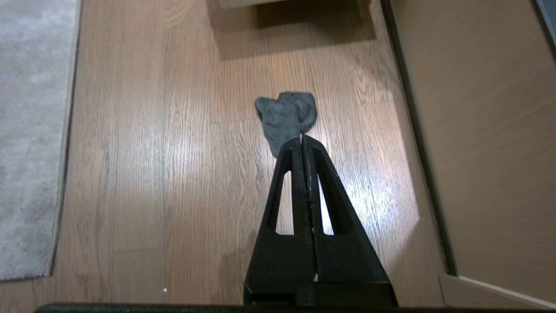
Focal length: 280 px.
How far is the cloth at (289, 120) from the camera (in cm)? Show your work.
Actual size ~ 14.0 cm
Edge pixels: (263, 129), (317, 111)
Size in pixels = sqrt((317 - 263)**2 + (129 - 111)**2) = 57 px
Distance from the camera = focal length * actual size / size in pixels = 280 * 14.0 / 57 = 68.8 cm
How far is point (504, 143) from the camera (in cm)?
39.5
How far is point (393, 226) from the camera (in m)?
0.621
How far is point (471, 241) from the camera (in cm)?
50.2
